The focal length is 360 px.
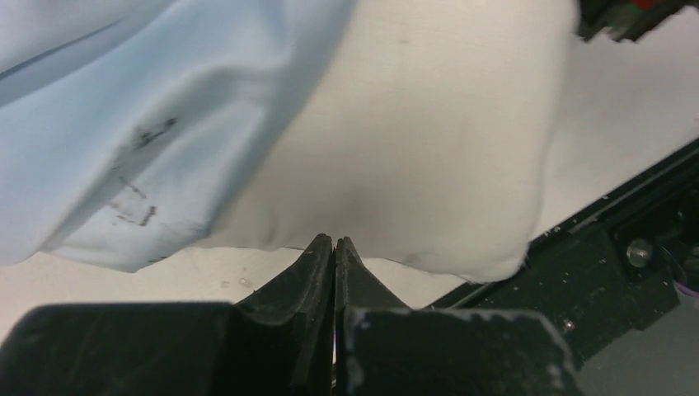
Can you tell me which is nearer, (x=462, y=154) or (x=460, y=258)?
(x=462, y=154)

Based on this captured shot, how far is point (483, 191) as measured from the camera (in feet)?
0.507

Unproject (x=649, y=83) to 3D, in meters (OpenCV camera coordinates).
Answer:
(0.309, -0.122, 0.361)

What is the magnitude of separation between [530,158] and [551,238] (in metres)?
0.255

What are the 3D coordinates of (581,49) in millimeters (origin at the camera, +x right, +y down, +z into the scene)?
(226, -148, 341)

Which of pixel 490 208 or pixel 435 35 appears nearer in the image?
pixel 435 35

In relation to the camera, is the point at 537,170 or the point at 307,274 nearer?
the point at 307,274

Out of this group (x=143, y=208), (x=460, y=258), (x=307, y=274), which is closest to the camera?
(x=307, y=274)

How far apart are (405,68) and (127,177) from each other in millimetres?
100

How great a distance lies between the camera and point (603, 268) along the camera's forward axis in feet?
1.222

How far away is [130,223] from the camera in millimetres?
122

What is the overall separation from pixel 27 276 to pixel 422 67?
0.327 m

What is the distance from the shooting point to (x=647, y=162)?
0.372 m

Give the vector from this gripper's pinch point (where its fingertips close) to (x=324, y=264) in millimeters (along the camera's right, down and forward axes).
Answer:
(-2, 2, -40)

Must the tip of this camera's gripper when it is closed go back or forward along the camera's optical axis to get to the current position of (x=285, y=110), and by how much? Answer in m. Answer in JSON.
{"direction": "back", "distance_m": 0.030}

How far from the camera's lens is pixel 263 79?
0.108 meters

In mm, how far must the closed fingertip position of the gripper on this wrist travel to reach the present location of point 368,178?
30

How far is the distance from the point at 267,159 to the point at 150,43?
51mm

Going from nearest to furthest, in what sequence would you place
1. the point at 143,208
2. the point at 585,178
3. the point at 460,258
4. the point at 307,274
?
the point at 307,274 < the point at 143,208 < the point at 460,258 < the point at 585,178

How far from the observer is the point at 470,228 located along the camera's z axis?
165 millimetres

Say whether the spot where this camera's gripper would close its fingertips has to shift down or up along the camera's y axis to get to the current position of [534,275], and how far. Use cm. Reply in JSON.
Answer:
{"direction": "down", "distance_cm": 5.6}

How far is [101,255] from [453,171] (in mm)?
140

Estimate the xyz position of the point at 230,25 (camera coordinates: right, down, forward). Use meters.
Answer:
(-0.034, -0.052, 0.104)

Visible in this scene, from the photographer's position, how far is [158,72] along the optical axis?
0.337 feet

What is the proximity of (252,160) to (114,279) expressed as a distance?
0.770 ft

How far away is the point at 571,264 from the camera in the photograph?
364mm

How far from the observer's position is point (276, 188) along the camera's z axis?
14.1 centimetres
